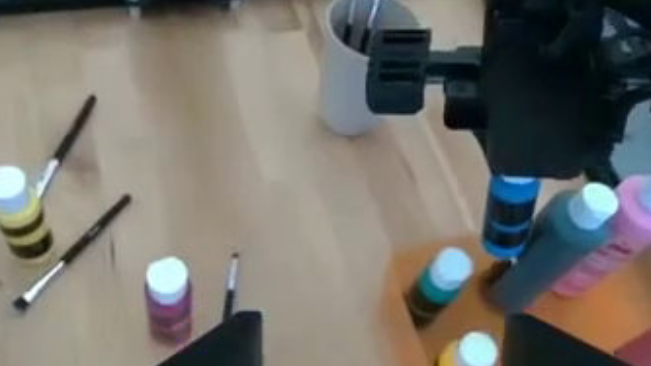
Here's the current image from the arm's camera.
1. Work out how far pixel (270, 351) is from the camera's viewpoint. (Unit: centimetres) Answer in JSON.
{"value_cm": 50.8}
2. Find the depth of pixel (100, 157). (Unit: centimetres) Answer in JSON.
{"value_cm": 58.0}
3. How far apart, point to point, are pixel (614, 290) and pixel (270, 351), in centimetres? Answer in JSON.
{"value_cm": 33.5}
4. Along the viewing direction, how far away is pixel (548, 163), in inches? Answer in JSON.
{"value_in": 12.3}
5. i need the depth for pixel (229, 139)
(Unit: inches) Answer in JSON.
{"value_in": 24.3}
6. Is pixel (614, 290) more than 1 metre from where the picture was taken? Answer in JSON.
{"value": false}
